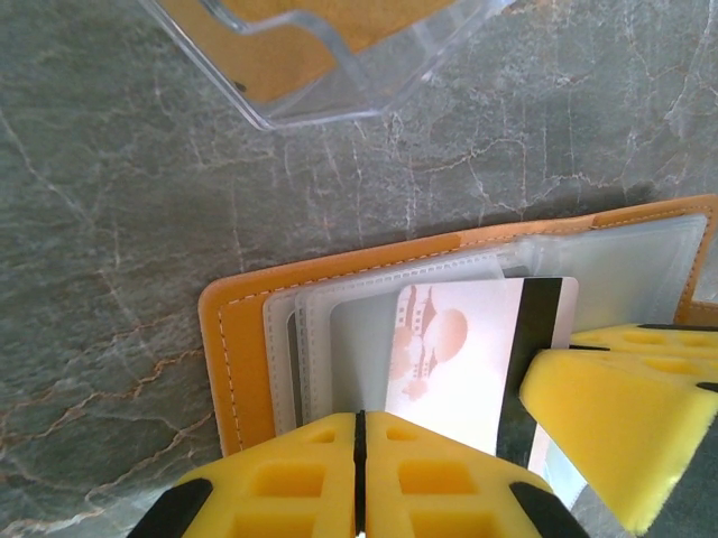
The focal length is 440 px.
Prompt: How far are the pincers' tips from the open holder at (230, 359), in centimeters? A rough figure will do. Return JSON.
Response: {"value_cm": 3}

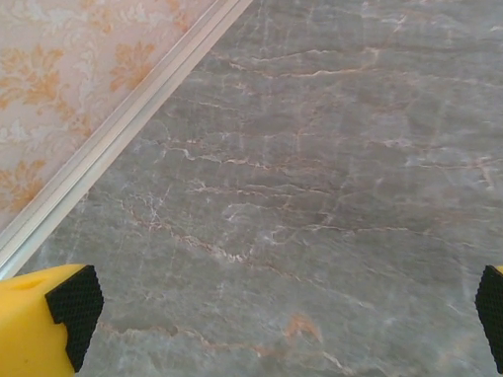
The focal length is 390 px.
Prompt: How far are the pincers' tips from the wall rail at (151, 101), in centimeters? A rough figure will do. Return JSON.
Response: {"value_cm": 24}

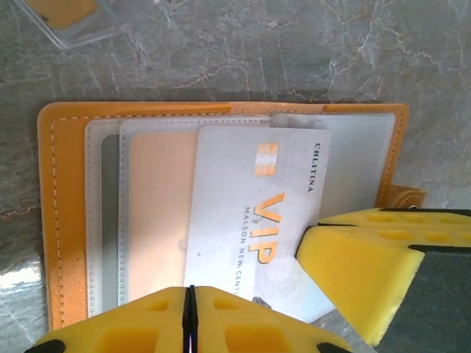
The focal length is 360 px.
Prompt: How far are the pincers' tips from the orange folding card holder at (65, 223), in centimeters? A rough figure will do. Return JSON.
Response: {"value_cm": 4}

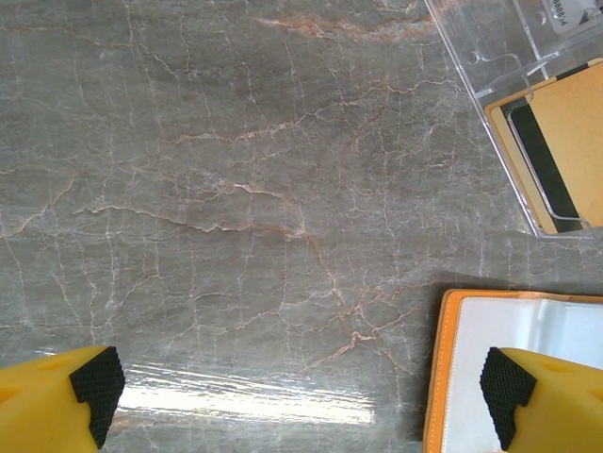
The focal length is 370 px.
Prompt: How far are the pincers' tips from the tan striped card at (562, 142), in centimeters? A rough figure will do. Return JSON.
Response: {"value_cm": 19}

